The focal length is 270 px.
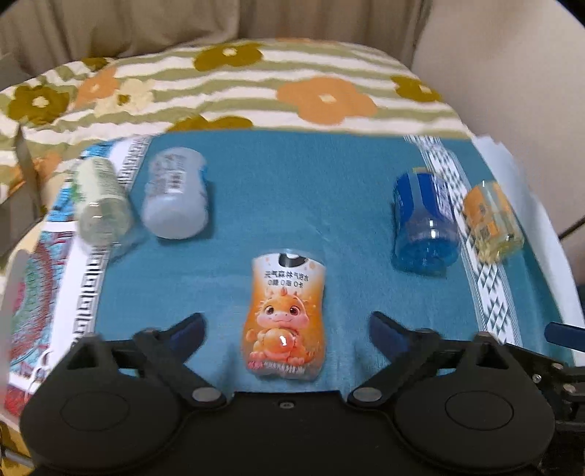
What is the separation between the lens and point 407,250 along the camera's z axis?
0.232 m

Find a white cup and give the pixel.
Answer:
[177,194]

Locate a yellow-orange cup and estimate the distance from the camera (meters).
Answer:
[492, 222], 0.238 meters

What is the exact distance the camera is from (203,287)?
0.792 feet

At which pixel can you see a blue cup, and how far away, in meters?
(424,223), 0.218 meters

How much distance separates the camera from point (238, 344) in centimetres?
21.9

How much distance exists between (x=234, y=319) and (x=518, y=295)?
1.106 feet

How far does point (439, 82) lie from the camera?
917mm

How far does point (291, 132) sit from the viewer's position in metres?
0.350

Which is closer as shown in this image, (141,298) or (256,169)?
(141,298)

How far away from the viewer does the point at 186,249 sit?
0.257 m

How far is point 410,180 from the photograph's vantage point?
0.807 feet

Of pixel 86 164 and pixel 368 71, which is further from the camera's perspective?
pixel 368 71

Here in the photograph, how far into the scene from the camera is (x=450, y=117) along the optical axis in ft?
2.185

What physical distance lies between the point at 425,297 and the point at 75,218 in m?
0.359

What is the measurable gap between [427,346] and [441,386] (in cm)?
2.7

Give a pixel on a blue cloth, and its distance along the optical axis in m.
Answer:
[292, 205], 0.289 m

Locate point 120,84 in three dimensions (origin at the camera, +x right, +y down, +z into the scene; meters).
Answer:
(-0.651, -0.663, 0.762)

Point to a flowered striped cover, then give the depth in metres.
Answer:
[256,84], 0.729 metres

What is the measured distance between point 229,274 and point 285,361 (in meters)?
0.109

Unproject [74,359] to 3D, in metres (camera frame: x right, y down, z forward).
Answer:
(-0.074, 0.037, 0.068)

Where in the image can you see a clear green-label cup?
(103, 205)

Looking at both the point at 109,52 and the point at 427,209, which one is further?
the point at 109,52
